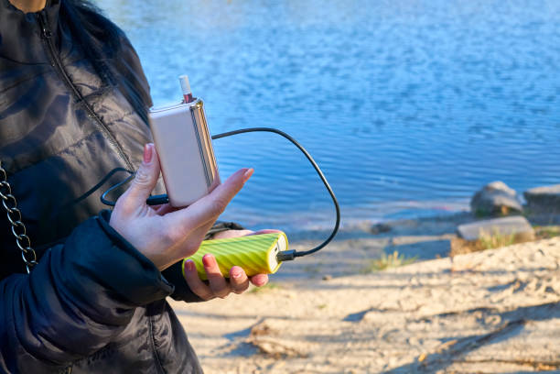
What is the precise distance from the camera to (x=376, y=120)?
26.7 feet

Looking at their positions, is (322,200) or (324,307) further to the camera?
(322,200)

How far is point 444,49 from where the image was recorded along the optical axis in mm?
11266

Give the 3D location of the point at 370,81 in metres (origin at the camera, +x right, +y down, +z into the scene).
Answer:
(1.47, -1.72, 9.73)

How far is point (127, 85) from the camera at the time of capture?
1.38 metres

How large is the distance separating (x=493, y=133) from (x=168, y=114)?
714 centimetres

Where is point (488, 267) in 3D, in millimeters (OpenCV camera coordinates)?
(1235, 475, 3545)

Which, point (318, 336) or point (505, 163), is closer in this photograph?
point (318, 336)

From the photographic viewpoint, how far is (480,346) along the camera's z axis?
258 centimetres

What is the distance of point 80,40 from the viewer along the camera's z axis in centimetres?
129

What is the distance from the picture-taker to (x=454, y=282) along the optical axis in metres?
3.42

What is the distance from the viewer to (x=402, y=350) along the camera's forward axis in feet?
8.94

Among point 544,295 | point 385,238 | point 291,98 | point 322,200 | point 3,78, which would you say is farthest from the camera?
point 291,98

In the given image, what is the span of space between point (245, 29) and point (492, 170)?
8.66 m

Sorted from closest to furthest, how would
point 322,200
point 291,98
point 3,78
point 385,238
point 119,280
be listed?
point 119,280, point 3,78, point 385,238, point 322,200, point 291,98

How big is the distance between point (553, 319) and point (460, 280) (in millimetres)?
794

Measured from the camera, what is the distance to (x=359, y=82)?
9664 millimetres

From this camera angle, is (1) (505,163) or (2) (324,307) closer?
(2) (324,307)

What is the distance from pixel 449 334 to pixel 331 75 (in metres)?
7.80

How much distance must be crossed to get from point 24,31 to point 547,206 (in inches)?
207

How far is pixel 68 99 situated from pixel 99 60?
17 centimetres

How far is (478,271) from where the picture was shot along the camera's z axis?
3516mm

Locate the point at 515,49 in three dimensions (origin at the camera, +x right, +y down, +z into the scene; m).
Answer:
(4.30, -2.51, 10.89)
